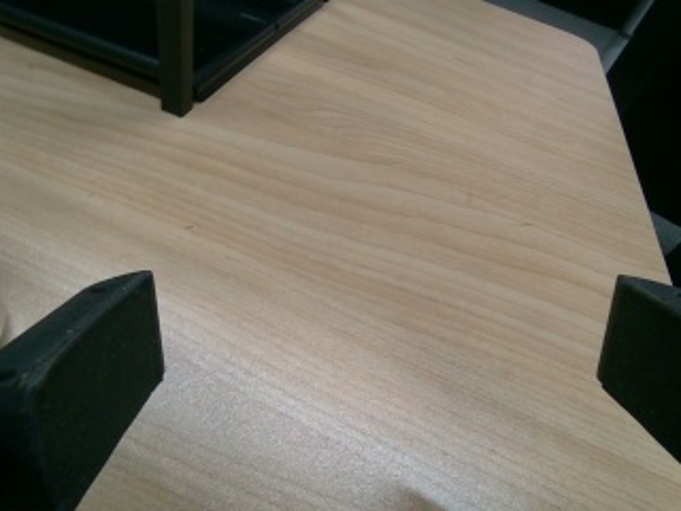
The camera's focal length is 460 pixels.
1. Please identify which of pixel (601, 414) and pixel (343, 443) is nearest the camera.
Pixel (343, 443).
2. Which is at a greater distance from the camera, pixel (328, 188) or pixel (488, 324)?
Pixel (328, 188).
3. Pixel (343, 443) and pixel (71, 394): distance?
114 mm.
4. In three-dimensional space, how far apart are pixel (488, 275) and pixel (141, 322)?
191 mm.
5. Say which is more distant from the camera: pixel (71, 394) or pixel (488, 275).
Pixel (488, 275).
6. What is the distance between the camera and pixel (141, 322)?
85 mm.
